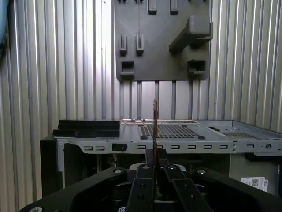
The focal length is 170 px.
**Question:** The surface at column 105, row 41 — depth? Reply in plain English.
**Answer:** Its depth is about 14.7 inches.

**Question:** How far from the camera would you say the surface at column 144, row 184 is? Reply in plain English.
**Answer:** 3.8 inches or so.

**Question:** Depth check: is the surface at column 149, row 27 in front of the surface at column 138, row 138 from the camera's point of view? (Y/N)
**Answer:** N

